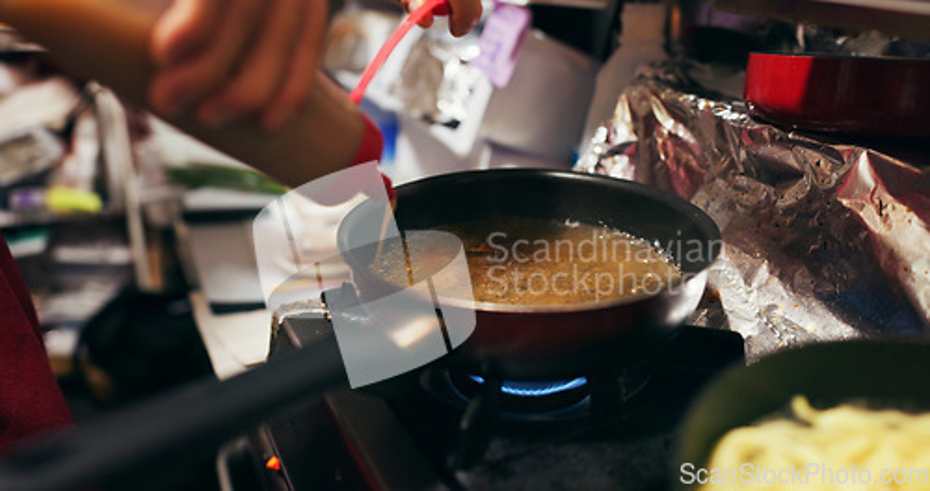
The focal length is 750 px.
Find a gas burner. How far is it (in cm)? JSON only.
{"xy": [527, 397], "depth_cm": 47.4}
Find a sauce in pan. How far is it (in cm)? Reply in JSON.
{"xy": [534, 263], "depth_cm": 57.9}
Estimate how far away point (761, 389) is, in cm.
38.5
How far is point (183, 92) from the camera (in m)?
0.280
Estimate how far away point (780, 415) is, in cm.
39.5
